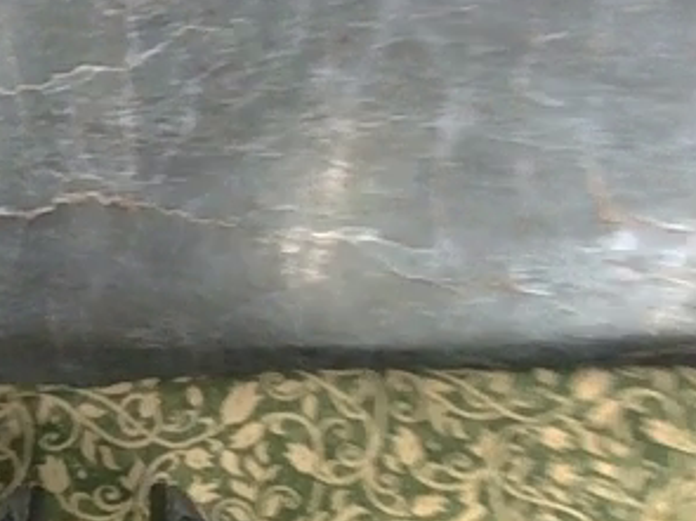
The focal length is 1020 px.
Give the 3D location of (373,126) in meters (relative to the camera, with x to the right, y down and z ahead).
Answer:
(0.003, -0.020, 0.164)

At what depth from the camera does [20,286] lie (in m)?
0.153

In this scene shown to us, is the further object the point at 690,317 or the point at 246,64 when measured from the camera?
the point at 690,317

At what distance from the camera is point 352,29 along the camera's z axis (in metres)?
0.159

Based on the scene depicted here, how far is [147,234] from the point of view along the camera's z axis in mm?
157

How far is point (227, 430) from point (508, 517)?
49 mm

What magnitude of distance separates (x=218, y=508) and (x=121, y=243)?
4.4cm

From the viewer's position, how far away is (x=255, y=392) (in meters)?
0.157

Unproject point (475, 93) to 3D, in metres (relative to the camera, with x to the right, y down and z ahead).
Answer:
(0.018, -0.025, 0.167)

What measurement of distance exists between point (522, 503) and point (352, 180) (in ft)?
0.192

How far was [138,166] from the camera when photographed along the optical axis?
15.4 centimetres

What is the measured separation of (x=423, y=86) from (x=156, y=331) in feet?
0.180

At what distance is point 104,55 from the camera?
0.149 m

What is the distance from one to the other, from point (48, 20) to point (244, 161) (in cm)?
3.6

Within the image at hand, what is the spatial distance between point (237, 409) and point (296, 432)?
0.010m

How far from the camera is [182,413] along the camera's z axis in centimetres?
15.3

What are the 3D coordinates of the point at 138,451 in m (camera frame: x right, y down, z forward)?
(-0.032, 0.029, 0.151)

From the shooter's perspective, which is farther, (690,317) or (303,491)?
(690,317)

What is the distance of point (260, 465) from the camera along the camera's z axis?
6.20 inches

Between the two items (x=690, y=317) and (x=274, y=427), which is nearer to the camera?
(x=274, y=427)

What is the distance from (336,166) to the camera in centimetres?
16.3
